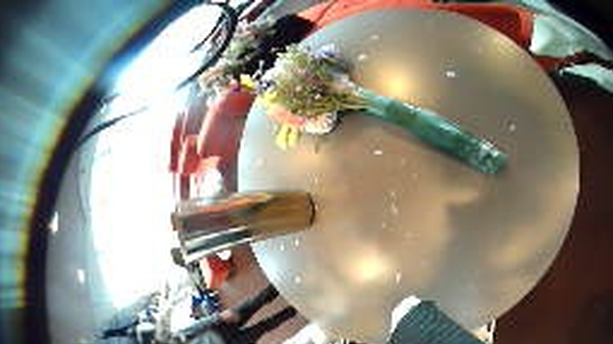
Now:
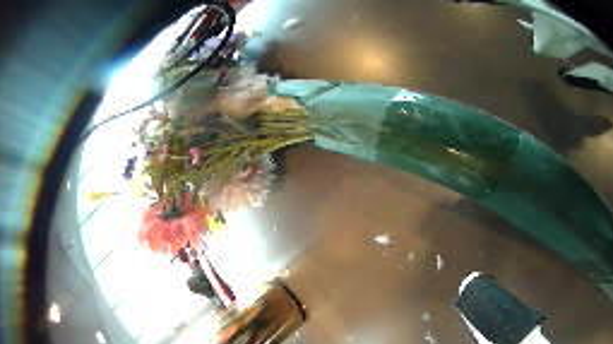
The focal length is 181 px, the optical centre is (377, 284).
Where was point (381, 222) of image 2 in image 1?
[379, 146]
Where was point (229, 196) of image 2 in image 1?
[317, 120]
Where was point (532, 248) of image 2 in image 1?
[438, 153]
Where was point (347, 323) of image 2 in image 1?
[345, 213]
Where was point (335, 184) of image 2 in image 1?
[364, 131]
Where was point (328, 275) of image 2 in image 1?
[344, 177]
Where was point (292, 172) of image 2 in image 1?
[344, 124]
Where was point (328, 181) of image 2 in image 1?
[360, 130]
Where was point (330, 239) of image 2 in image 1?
[353, 155]
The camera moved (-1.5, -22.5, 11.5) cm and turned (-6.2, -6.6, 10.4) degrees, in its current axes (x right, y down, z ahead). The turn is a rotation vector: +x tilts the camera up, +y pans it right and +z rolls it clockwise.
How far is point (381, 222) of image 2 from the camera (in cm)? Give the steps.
Same point in image 1: (379, 146)
Lens distortion: too large to triangulate
Depth ≈ 13.1 cm
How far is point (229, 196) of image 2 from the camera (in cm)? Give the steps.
Same point in image 1: (317, 120)
Lens distortion: too large to triangulate
Depth ≈ 10.9 cm
